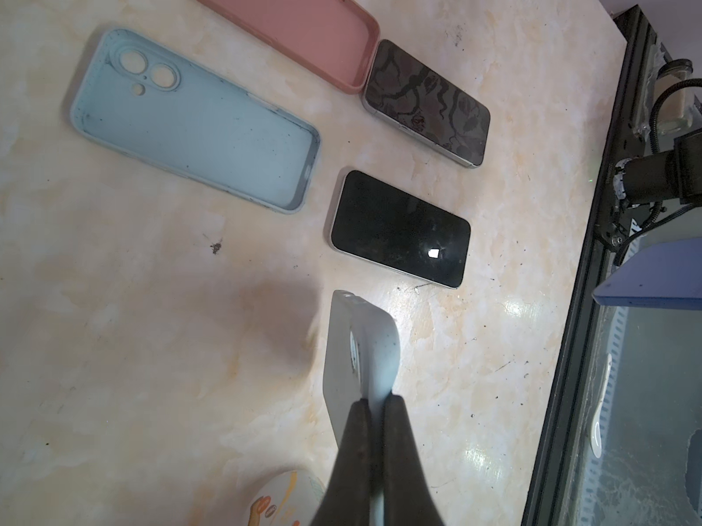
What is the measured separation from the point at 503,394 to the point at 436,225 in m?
0.20

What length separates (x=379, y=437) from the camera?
82 millimetres

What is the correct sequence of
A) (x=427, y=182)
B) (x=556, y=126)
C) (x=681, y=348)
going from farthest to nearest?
(x=681, y=348)
(x=556, y=126)
(x=427, y=182)

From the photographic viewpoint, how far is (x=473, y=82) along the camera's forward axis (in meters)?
0.33

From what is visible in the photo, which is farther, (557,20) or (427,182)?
(557,20)

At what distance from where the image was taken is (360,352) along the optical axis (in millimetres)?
96

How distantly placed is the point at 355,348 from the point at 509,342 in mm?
305

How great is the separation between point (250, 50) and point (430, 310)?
0.27 metres

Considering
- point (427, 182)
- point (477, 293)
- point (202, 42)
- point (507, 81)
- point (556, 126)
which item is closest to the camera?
point (202, 42)

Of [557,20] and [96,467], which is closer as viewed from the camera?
[96,467]

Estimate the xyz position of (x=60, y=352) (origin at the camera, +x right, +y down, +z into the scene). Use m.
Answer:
(-0.178, 0.051, 0.199)

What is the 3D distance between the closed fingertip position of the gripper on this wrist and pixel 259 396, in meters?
0.17

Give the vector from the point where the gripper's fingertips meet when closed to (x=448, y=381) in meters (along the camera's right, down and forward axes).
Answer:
(0.096, 0.068, 0.209)

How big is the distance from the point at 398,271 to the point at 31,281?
25.4 cm

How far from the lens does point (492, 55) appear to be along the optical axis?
340 mm

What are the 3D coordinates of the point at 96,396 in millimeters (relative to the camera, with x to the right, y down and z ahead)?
(-161, 79, 205)

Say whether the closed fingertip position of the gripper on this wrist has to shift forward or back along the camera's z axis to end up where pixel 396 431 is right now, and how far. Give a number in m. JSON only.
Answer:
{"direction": "back", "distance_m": 0.019}

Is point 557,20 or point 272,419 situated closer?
point 272,419

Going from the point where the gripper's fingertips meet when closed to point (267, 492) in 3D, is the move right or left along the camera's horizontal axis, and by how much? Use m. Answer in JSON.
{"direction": "left", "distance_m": 0.064}

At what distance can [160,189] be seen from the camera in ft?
0.71

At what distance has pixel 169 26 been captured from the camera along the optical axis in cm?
22.1

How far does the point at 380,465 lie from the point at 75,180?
0.800ft

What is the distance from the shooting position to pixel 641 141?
44.5 cm

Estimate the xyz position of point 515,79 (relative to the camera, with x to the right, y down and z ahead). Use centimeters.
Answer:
(21.1, -21.9, 35.3)

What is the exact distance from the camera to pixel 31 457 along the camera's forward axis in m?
0.19

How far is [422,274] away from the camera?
0.29 m

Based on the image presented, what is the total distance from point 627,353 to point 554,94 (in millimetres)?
376
